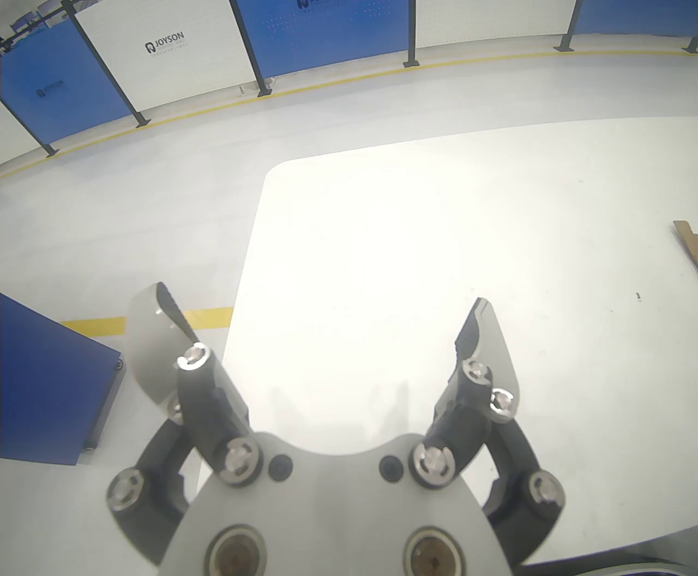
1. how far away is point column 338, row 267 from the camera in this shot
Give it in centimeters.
About 36.2cm.
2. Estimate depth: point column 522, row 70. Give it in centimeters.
Around 211.6cm.
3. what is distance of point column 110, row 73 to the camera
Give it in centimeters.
Around 253.3cm.
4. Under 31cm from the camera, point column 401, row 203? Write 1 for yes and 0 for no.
0
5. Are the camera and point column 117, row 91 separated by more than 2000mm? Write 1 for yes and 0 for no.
1
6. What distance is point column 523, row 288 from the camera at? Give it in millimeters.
299mm, roughly.
